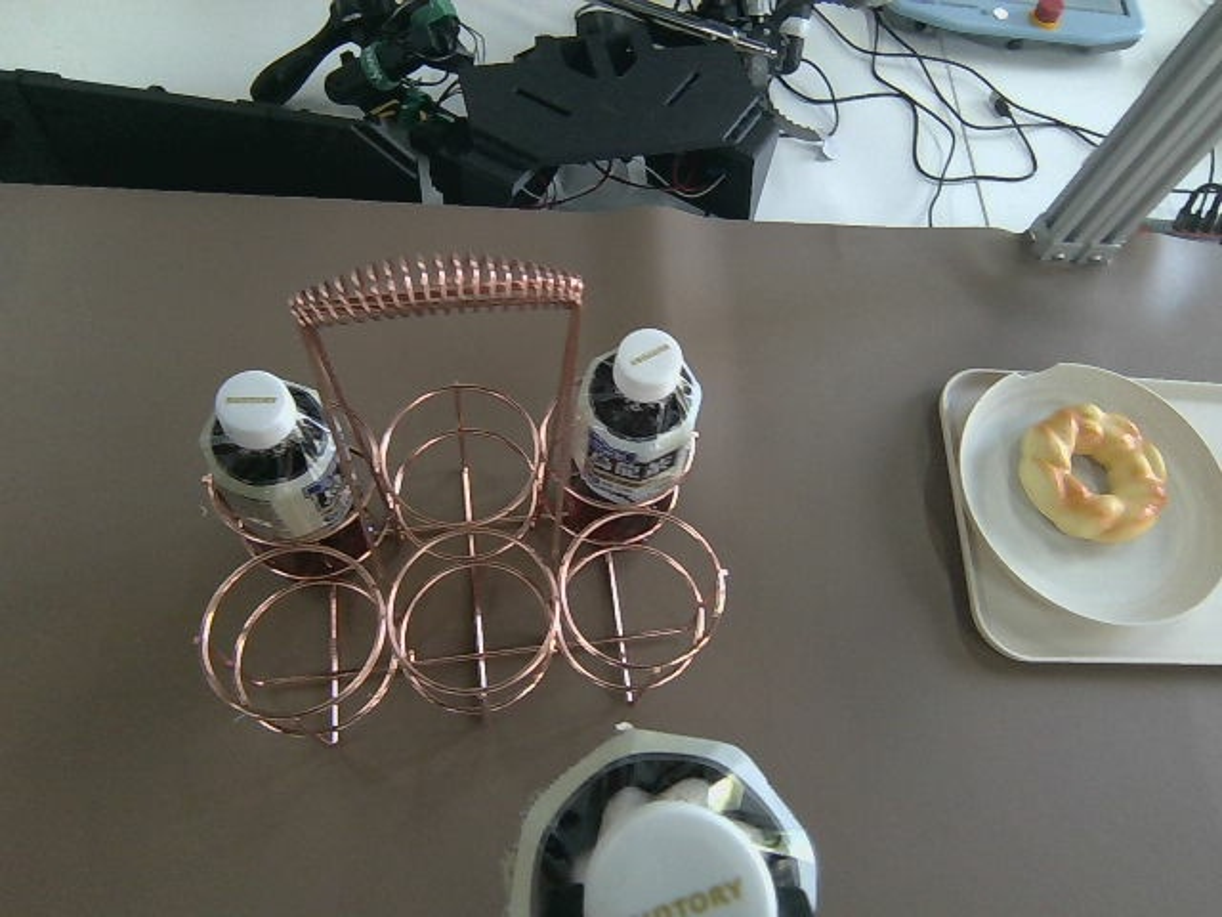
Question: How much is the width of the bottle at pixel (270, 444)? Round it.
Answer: 2 inches, roughly.

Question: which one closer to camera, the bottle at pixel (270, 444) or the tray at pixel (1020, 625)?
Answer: The bottle, by the look of it.

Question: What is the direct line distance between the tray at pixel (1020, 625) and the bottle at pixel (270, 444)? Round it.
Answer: About 19 inches.

